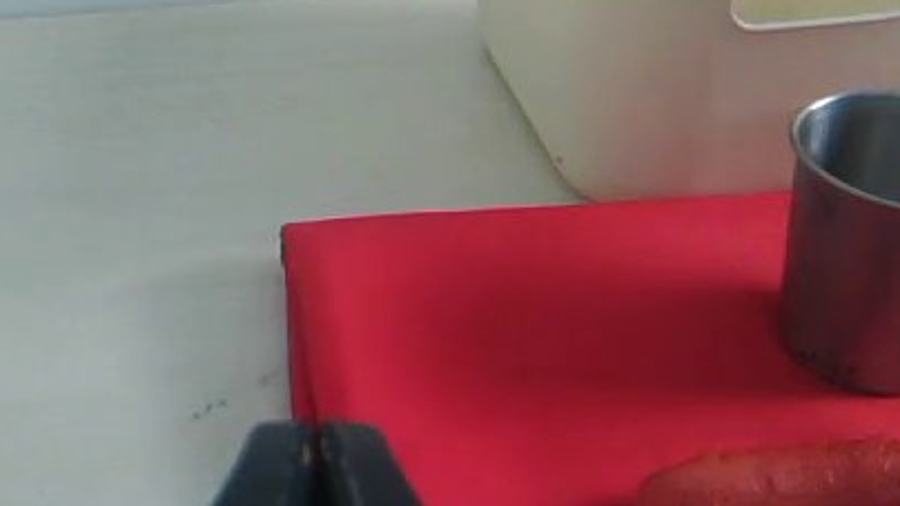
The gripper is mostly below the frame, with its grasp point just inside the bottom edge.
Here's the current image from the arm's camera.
Distance, please: fingertips to the cup. [mm] Reply in plain English.
Answer: 287 mm, roughly.
